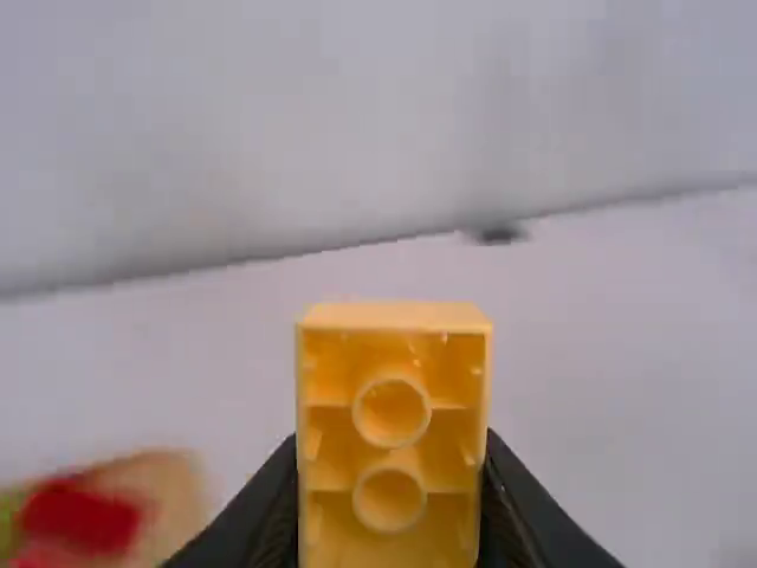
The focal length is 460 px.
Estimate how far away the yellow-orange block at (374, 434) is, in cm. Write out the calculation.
Real size ≈ 3.1 cm
Opposite edges: (297, 434), (485, 434)
Size in the image = 485 − 297 = 188 px
Depth = focal length × real size / size in the image = 460 × 3.1 / 188 = 7.6 cm
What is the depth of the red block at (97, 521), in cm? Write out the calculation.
Real size ≈ 6.3 cm
Opposite edges: (29, 501), (135, 533)
Size in the image = √((135 − 29)² + (533 − 501)²) = 111 px
Depth = focal length × real size / size in the image = 460 × 6.3 / 111 = 26.1 cm
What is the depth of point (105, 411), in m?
0.34
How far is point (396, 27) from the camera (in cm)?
35.9
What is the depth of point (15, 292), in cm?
40.4
